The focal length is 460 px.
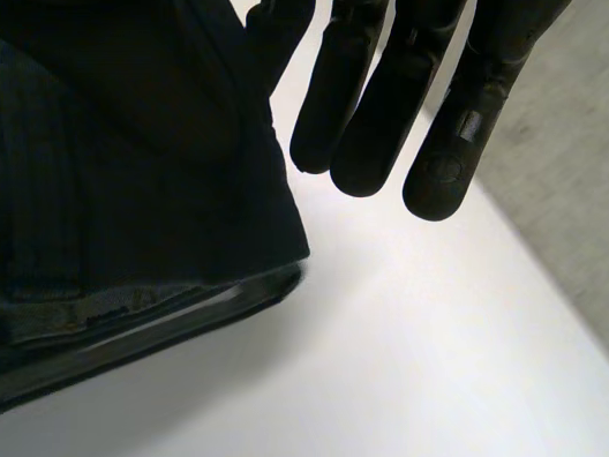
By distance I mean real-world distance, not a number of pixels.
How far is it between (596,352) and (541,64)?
1.025 ft

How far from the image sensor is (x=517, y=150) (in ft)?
1.768

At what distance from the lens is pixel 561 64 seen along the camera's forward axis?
1.617 ft

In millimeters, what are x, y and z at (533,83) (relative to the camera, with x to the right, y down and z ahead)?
(261, -165, 513)

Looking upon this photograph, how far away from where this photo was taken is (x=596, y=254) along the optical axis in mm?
512

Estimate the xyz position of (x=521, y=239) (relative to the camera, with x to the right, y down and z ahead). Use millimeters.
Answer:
(249, 12, 525)

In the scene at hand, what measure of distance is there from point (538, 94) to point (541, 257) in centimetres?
18.9

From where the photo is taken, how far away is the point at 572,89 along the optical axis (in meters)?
0.491

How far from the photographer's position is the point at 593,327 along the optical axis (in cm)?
52.9

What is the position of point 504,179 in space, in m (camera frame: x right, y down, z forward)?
(0.244, -0.060, 0.555)

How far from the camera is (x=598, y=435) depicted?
394mm

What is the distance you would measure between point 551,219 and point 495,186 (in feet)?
0.241

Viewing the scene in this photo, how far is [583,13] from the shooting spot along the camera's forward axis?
0.471 m

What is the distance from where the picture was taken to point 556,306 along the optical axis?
46.5 cm

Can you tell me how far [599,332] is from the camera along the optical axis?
526 mm
